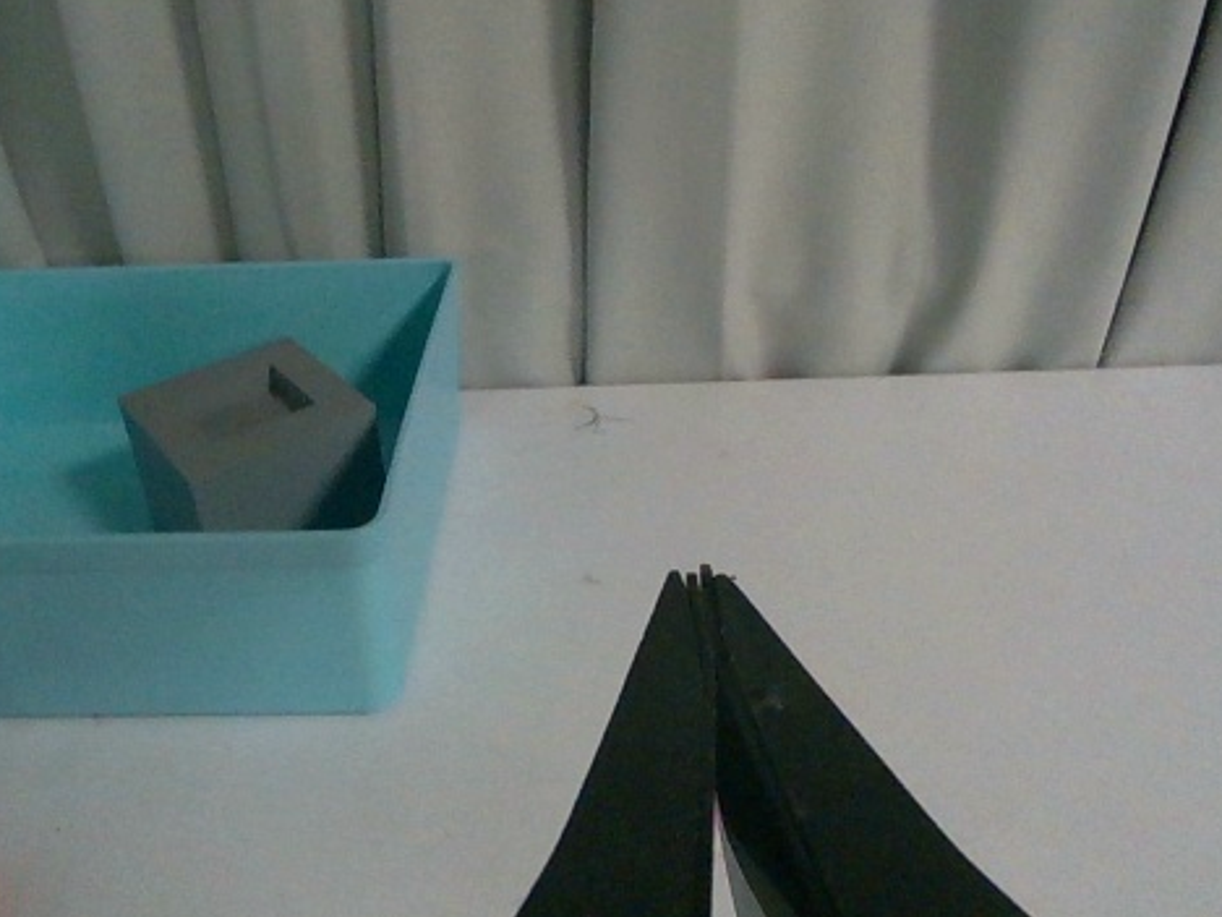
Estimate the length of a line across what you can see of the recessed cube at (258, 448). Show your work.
Physical span ≈ 11.5 cm
Opposite edges: (144, 481), (375, 416)
Apparent span = √((375 − 144)² + (481 − 416)²) = 240 px
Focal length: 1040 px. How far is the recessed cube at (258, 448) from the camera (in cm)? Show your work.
Distance = focal length × physical span / apparent span = 1040 × 11.5 / 240 = 49.8 cm
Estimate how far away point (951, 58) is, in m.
0.57
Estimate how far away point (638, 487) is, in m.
0.57
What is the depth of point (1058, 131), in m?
0.57
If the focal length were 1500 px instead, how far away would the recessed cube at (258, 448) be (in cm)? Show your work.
Distance = focal length × physical span / apparent span = 1500 × 11.5 / 240 = 71.9 cm
